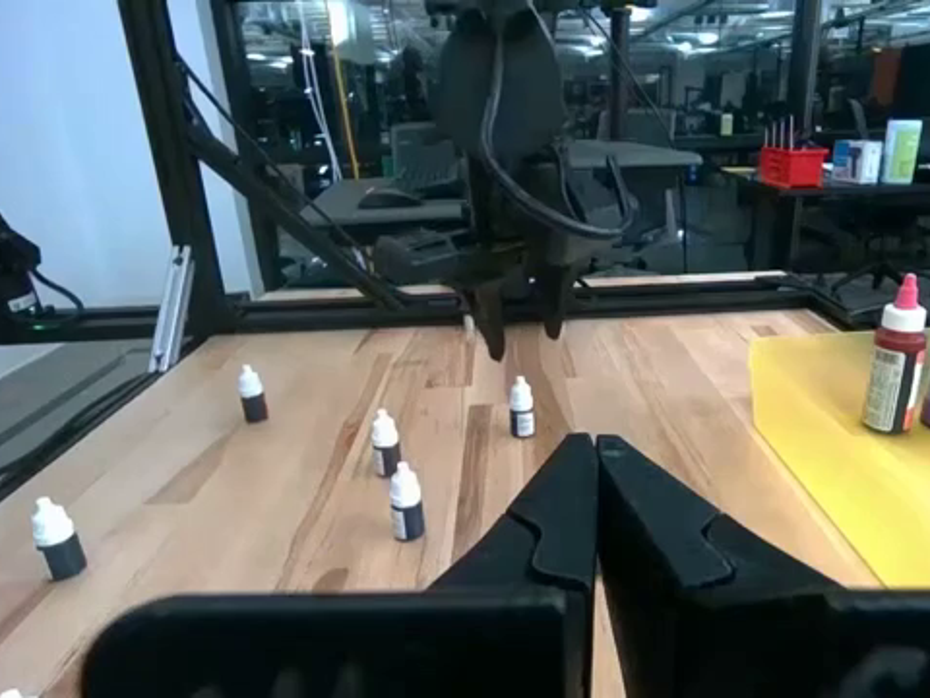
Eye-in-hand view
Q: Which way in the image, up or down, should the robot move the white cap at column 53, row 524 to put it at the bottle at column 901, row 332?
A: Up.
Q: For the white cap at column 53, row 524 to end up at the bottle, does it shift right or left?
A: Right.
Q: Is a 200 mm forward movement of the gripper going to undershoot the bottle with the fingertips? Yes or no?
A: Yes.
